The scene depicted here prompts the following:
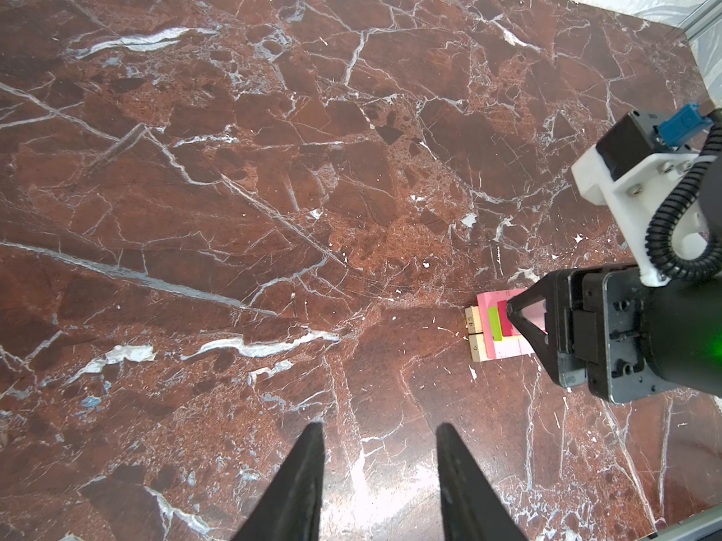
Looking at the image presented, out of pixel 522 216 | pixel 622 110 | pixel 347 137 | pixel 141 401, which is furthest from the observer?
pixel 622 110

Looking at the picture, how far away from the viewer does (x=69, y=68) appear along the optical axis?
0.295 m

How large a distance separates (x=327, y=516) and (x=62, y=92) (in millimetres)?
409

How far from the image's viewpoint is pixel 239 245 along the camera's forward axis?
287 mm

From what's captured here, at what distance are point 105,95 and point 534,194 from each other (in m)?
0.463

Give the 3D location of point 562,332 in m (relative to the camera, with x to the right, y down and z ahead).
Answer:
(0.122, 0.035, 0.173)

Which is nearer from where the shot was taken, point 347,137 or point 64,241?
point 64,241

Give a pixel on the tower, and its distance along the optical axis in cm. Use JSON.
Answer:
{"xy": [487, 328], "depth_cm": 29.1}

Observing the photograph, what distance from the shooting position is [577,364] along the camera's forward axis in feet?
0.577

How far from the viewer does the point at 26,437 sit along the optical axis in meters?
0.230

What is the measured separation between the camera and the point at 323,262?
0.980ft

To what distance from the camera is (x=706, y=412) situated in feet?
1.145

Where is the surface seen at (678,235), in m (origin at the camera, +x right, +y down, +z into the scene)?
(0.168, -0.018, 0.147)

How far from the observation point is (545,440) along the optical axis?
0.985 ft

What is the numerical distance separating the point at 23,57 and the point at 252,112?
0.188 meters

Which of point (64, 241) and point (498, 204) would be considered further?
point (498, 204)

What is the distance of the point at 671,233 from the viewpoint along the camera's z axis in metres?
0.137

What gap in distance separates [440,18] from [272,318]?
42.9 centimetres
